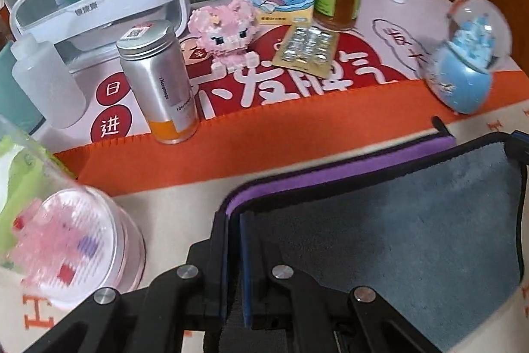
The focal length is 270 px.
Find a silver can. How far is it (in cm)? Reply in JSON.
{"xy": [161, 80], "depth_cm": 20.3}
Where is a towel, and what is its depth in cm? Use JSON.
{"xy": [393, 240], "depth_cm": 16.9}
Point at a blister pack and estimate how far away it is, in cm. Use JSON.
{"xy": [307, 51], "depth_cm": 31.8}
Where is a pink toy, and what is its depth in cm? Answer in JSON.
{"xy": [225, 29], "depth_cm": 26.9}
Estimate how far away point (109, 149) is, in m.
0.268
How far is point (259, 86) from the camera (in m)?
0.298
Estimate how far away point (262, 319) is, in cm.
6.2
